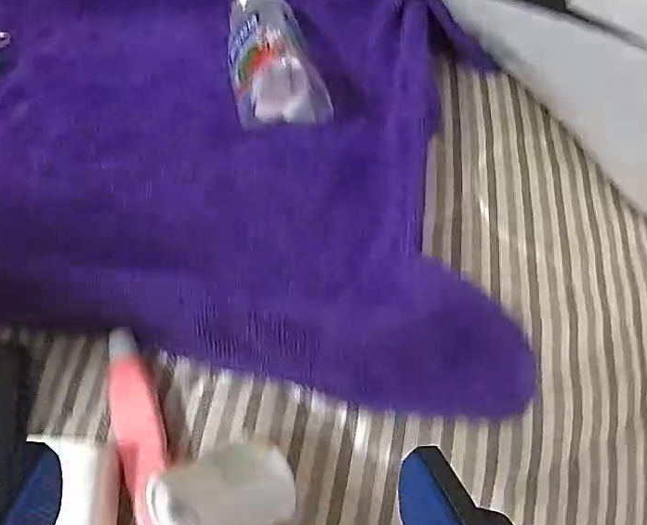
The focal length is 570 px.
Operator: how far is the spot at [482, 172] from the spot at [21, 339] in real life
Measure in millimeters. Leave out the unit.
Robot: 201
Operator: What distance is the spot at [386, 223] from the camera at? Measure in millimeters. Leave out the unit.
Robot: 189
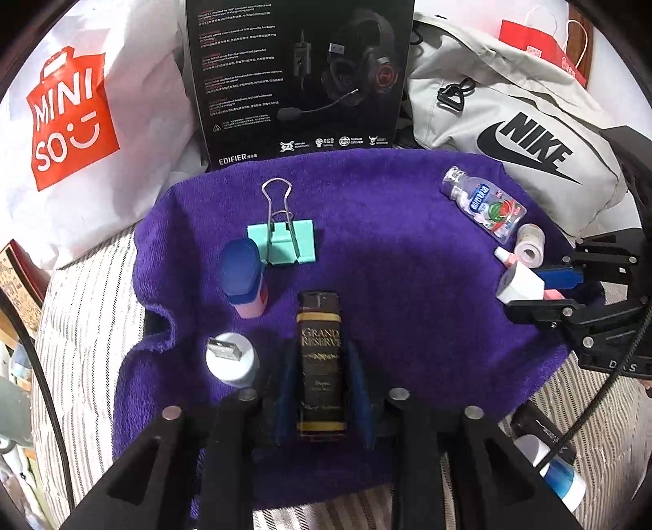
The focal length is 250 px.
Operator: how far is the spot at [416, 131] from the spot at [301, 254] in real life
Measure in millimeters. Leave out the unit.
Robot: 239
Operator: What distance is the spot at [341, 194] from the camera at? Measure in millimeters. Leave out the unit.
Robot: 197
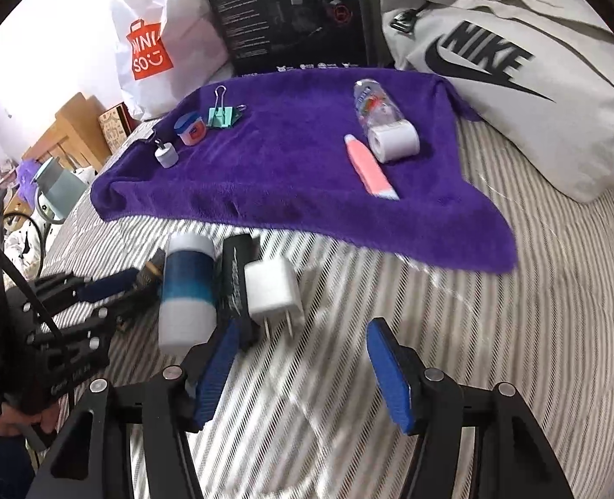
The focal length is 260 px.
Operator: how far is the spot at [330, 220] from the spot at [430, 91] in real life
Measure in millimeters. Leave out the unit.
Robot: 188
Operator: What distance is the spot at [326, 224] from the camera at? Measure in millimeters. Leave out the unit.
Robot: 163
